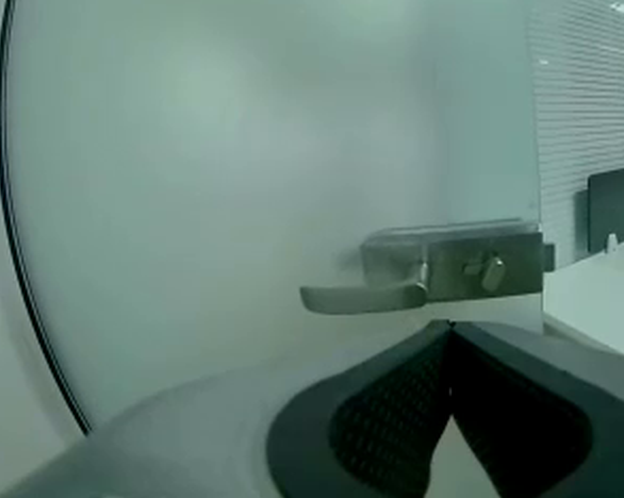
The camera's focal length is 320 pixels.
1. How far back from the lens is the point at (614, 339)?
39.9 centimetres
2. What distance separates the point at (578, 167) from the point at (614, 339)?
49.4 centimetres
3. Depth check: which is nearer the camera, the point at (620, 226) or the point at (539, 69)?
the point at (539, 69)
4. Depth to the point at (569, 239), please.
68.4 centimetres
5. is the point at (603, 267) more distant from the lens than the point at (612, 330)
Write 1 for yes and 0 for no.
1
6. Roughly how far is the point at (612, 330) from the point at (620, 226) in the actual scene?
45.5 centimetres
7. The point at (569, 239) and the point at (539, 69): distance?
47.9 centimetres
